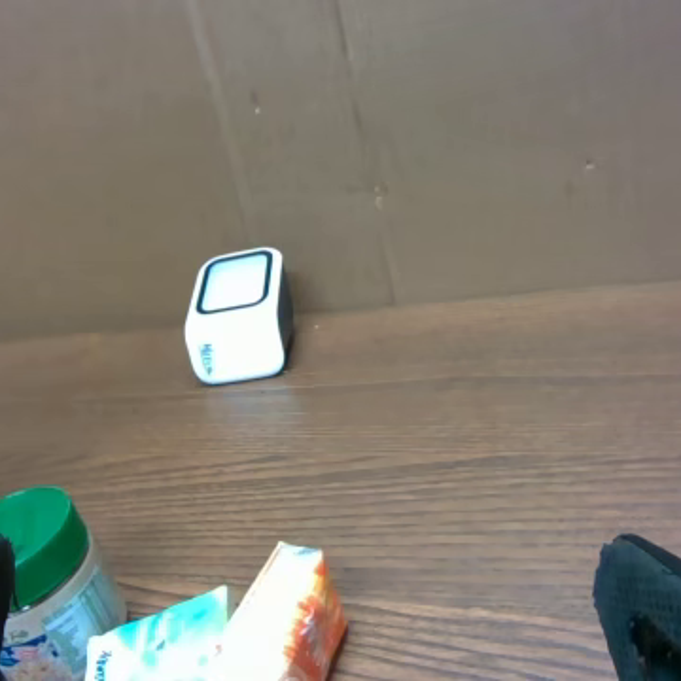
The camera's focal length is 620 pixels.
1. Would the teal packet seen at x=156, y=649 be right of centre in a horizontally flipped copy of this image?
Yes
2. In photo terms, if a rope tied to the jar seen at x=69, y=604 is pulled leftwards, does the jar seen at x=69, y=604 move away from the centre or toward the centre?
Away from the centre
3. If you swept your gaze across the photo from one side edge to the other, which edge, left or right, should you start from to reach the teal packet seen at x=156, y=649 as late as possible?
Right
